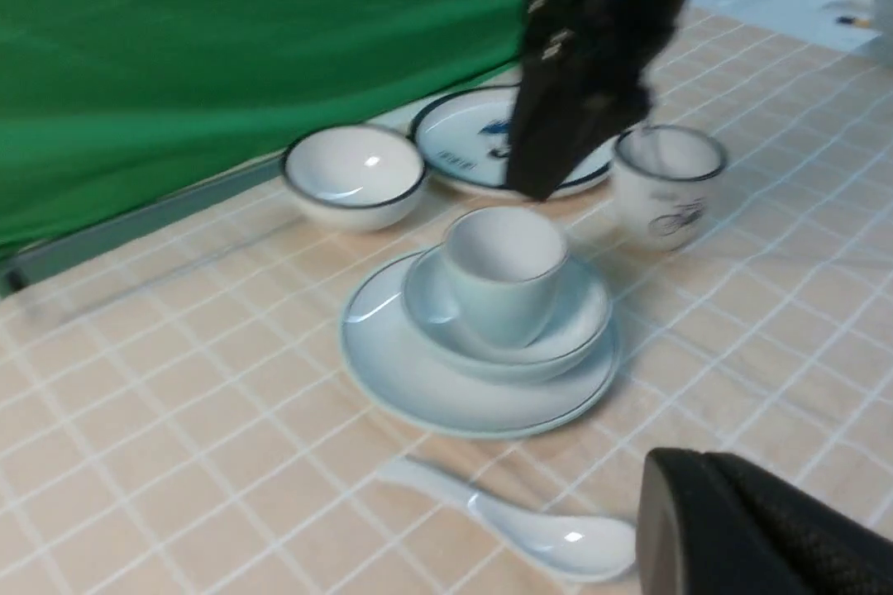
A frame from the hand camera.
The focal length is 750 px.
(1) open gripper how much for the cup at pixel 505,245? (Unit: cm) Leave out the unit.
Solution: 6.8
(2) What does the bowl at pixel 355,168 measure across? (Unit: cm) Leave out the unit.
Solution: 10.7
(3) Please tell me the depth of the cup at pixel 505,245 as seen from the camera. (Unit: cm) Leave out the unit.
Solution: 45.7
